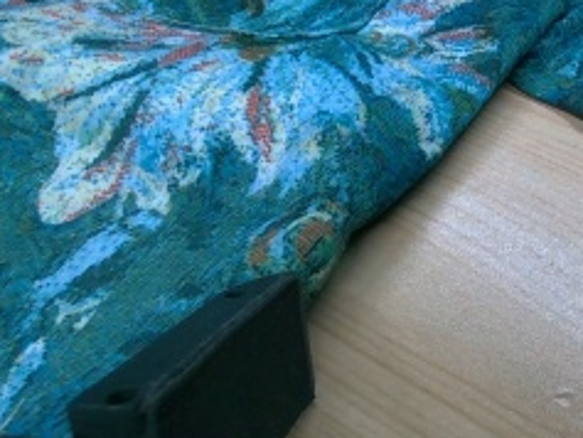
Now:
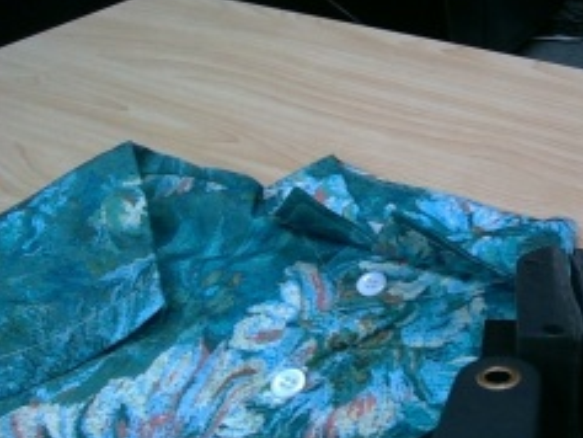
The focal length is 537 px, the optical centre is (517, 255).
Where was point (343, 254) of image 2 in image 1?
out of view
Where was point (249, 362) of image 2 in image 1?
out of view
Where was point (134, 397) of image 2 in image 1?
out of view
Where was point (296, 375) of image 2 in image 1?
out of view
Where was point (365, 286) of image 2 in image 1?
out of view
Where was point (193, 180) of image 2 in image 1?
out of view
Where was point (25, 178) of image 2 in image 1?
out of view
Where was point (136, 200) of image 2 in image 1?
out of view
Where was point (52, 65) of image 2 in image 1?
out of view
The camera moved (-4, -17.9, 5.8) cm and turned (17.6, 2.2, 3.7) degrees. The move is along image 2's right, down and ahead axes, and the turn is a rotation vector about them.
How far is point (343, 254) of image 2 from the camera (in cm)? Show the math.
In image 1: out of view, so can't triangulate
Depth by eye ≈ 24.6 cm
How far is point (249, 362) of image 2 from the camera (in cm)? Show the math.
In image 1: out of view, so can't triangulate
Depth by eye ≈ 21.1 cm
